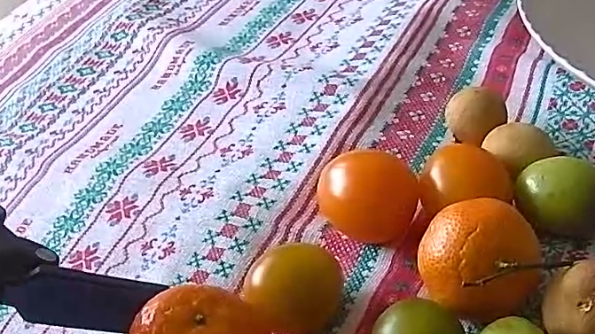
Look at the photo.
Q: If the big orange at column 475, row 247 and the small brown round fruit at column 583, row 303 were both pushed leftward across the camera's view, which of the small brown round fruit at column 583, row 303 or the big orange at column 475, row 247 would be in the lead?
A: the big orange
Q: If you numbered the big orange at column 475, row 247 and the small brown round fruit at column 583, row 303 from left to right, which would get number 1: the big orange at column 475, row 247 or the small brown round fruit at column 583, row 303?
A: the big orange
